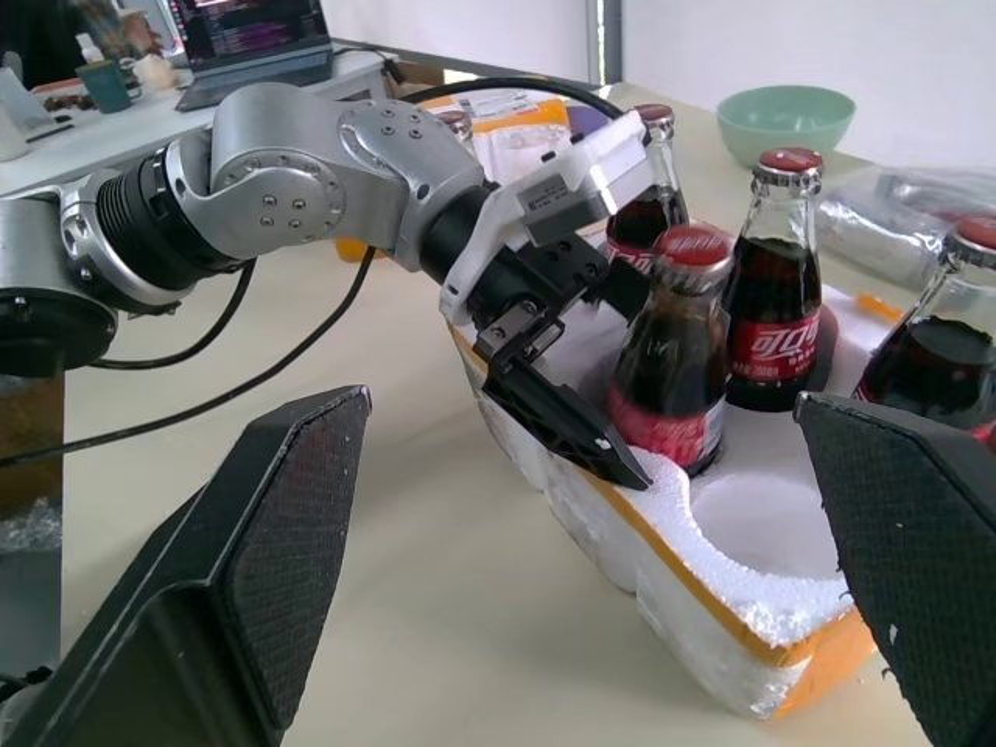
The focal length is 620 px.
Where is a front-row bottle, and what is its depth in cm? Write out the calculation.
Position in the image: (674, 350)
Edges: (625, 340), (726, 351)
Apparent size = √((726 − 625)² + (351 − 340)²) = 102 px
Real size ≈ 4.4 cm
Distance from the camera = focal length × real size / apparent size = 620 × 4.4 / 102 = 26.7 cm
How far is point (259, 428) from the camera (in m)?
0.077
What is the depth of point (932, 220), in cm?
49.6
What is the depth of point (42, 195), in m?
0.286
